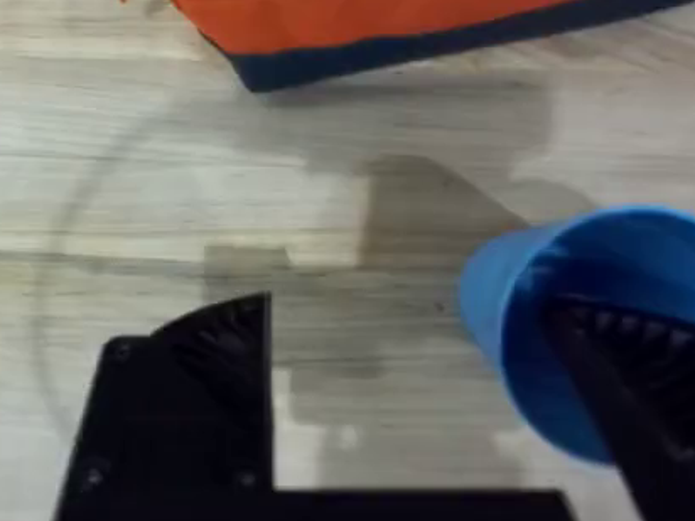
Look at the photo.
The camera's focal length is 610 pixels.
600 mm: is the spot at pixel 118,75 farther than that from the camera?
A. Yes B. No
B
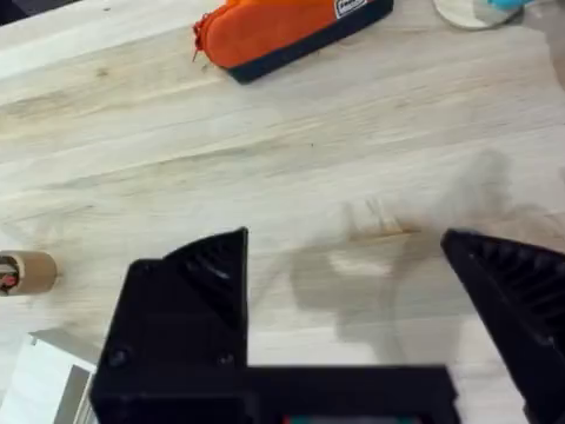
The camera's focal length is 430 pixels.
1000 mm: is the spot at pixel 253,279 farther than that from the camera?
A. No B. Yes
A
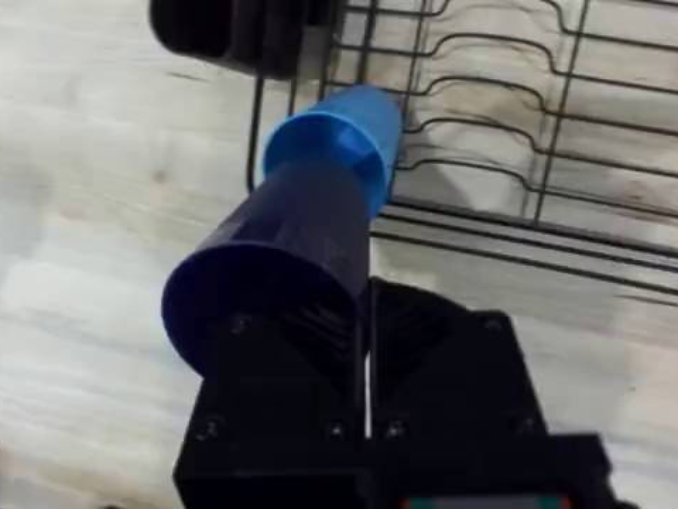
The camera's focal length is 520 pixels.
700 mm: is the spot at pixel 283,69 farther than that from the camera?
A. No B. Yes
A
